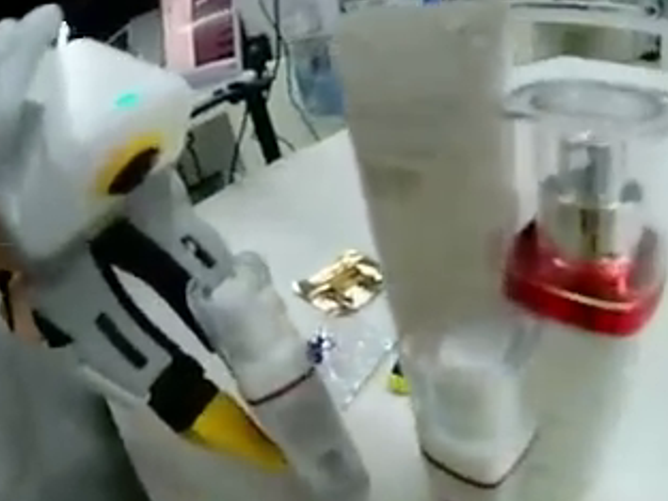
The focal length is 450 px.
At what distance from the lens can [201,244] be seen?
0.198m

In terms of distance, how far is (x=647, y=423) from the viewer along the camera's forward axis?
0.546 feet

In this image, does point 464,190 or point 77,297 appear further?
point 77,297

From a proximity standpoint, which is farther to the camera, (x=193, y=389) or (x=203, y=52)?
(x=203, y=52)

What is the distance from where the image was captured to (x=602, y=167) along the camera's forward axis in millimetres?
75

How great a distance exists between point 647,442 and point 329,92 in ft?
12.113

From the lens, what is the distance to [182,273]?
19.1cm

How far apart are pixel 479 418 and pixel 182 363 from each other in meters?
0.120

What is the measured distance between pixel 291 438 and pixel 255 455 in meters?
0.025

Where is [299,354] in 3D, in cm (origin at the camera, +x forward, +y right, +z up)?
(14.7, -1.2, -3.4)

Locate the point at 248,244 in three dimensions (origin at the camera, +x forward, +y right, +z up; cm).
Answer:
(44.4, -8.5, 0.8)

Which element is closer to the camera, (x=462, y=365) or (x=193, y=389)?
(x=462, y=365)

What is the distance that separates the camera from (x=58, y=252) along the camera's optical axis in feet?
0.453

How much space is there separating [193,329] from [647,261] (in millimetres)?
185

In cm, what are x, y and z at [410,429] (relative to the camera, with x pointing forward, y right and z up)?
(21.1, 3.7, -9.0)

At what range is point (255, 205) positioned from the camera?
526mm

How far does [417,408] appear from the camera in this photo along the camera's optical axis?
0.109 m

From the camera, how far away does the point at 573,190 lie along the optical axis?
0.082 meters

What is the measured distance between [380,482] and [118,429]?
0.199 m

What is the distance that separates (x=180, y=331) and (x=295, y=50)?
4.179 meters

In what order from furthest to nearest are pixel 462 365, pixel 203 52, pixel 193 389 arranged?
pixel 203 52, pixel 193 389, pixel 462 365

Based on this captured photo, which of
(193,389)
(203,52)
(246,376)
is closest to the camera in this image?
(246,376)

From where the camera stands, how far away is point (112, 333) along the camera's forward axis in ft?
0.509
